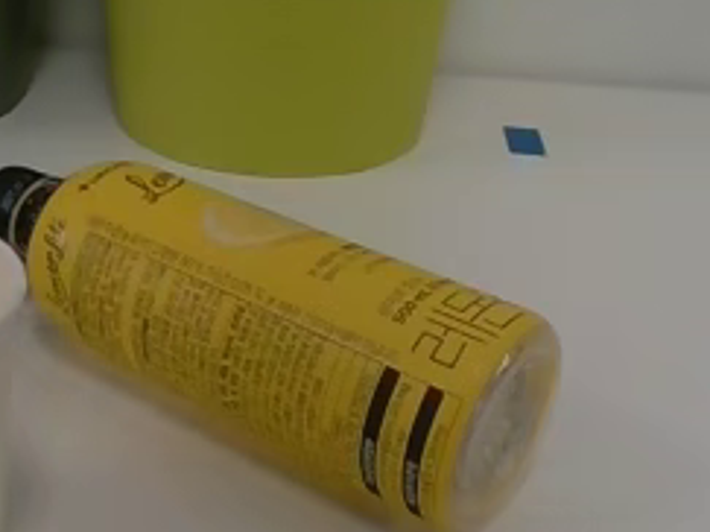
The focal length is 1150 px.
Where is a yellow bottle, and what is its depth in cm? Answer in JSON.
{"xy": [401, 396], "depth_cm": 29.0}
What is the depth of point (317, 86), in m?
0.512
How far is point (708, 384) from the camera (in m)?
0.404
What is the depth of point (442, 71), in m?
0.687
